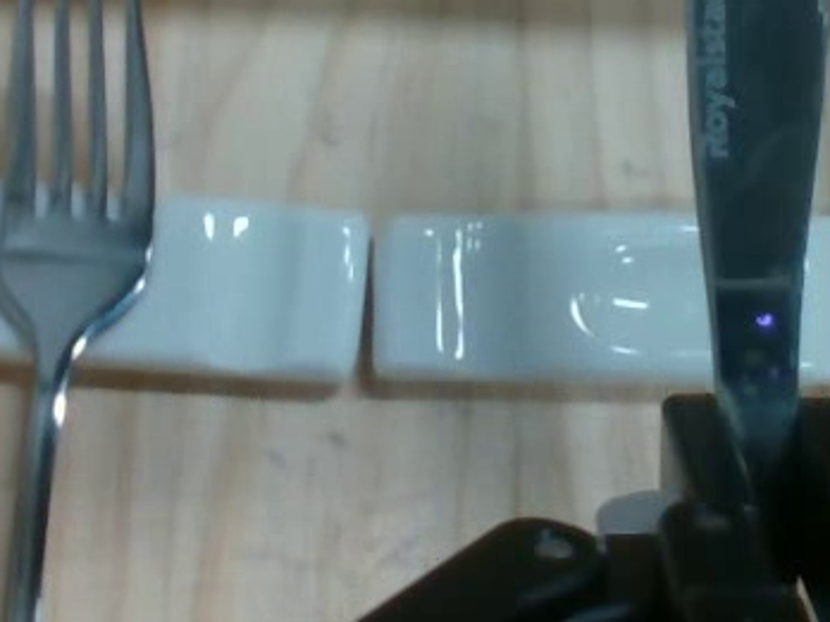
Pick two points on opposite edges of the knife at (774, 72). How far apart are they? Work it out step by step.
Actual size ≈ 1.5 cm
Opposite edges: (690, 72), (823, 72)
Size in pixels = 823 - 690 = 133 px
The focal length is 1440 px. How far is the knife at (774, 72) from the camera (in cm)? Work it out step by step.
Depth = focal length · actual size / size in pixels = 1440 · 1.5 / 133 = 16.2 cm
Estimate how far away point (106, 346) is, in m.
0.265
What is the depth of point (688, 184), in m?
0.295
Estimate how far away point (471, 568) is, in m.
0.130
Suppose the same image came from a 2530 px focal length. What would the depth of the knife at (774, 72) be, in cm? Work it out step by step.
Depth = focal length · actual size / size in pixels = 2530 · 1.5 / 133 = 28.5 cm
